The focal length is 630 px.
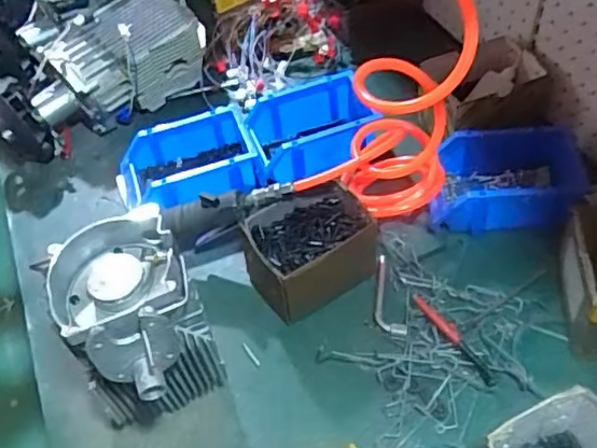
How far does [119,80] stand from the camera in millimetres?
924

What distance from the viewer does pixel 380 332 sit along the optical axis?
0.718m

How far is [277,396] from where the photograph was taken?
0.695m

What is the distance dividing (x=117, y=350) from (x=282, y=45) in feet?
2.308

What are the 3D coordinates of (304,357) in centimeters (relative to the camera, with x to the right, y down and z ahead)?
(0.7, 15.1, 71.8)

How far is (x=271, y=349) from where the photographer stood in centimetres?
72.8

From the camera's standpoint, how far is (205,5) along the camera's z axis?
3.558ft

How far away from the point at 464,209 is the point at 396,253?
0.101m

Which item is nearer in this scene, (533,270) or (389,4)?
(533,270)

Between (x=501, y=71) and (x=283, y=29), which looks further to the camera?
(x=283, y=29)

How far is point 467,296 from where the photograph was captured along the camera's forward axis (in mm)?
739

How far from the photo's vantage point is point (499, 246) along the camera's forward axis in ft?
2.575

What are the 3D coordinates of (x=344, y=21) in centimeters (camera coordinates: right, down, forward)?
(7.7, -33.9, 106.0)

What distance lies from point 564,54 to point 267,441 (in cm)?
61.0

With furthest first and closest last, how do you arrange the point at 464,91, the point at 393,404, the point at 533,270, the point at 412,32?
1. the point at 412,32
2. the point at 464,91
3. the point at 533,270
4. the point at 393,404

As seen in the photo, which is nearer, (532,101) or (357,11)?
(532,101)

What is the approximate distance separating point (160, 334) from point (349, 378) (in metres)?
0.252

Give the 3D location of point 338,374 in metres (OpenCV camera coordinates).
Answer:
(0.045, 0.166, 0.701)

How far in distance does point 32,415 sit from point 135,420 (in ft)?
3.229

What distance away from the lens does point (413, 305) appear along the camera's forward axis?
736mm

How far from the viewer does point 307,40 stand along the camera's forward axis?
1.077 metres

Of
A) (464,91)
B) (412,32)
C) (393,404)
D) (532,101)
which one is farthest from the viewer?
(412,32)

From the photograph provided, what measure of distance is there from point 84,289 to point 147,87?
1.600 feet
